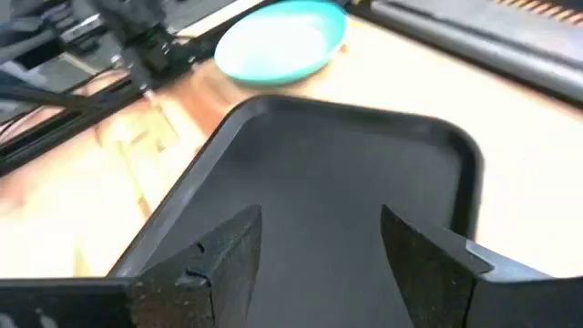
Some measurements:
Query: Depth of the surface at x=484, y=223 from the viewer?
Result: 30.5 centimeters.
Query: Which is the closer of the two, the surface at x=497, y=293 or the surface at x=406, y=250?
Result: The surface at x=497, y=293.
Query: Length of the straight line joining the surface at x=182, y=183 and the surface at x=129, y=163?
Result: 14.9 centimeters.
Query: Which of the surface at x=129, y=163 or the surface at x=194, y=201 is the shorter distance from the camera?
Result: The surface at x=194, y=201.
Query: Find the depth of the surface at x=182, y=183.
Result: 40.6 centimeters.
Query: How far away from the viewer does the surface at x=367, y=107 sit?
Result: 41.7 centimeters.
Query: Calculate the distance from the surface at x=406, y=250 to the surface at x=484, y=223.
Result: 27.4 centimeters.
